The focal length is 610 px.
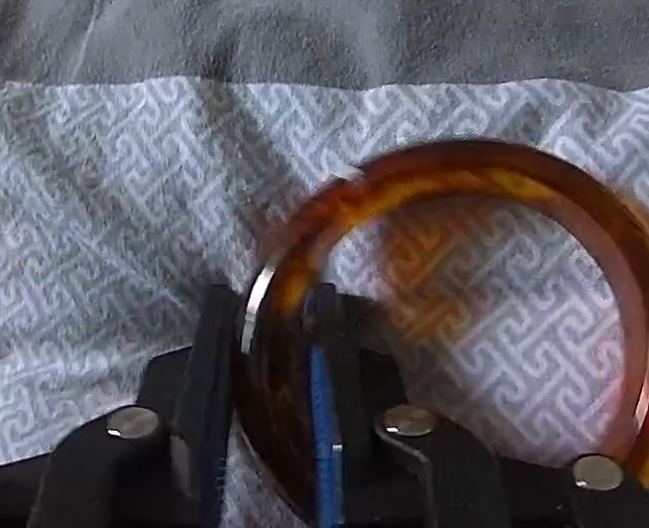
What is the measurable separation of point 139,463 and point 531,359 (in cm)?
6.2

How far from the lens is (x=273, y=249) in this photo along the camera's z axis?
10.6 centimetres

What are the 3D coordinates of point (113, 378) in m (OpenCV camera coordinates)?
(-0.036, 0.021, 0.102)

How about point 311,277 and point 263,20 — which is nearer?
point 311,277

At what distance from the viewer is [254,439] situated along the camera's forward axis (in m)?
0.10

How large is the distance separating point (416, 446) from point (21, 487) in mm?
51

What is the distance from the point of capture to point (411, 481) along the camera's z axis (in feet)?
0.25

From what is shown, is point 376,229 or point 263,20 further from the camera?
point 263,20

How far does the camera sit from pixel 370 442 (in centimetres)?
8.2

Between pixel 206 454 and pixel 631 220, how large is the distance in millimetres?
76

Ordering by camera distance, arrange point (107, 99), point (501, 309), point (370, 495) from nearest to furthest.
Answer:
point (370, 495)
point (501, 309)
point (107, 99)

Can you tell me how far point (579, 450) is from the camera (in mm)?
90

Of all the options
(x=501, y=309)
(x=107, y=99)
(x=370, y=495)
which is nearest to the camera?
(x=370, y=495)

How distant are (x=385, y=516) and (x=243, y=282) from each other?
0.05m

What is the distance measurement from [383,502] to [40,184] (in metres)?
0.09

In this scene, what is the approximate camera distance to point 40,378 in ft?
0.34

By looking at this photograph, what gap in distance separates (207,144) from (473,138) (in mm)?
51

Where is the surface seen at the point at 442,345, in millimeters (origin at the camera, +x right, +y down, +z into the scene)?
(20, 14, 100)

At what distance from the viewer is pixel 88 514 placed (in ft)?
0.21

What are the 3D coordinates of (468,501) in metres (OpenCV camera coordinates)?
(0.018, 0.029, 0.069)

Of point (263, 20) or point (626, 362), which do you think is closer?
point (626, 362)

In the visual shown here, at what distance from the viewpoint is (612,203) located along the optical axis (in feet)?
0.31

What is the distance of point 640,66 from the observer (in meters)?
0.11
